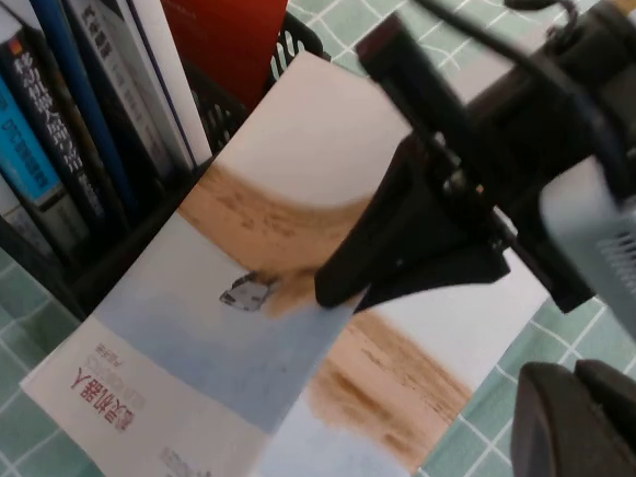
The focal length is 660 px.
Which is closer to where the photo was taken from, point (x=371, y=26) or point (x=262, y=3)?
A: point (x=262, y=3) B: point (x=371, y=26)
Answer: A
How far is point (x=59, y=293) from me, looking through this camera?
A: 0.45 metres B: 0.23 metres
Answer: A
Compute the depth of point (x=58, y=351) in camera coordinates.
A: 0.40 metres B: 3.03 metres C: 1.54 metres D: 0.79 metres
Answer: A
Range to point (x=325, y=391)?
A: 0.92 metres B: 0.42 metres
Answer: B
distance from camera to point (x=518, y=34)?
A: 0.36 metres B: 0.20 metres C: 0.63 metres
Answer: C
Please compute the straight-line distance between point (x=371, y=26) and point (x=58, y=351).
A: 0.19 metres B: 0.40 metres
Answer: B
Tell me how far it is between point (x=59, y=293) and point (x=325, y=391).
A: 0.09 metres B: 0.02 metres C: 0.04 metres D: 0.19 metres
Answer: D
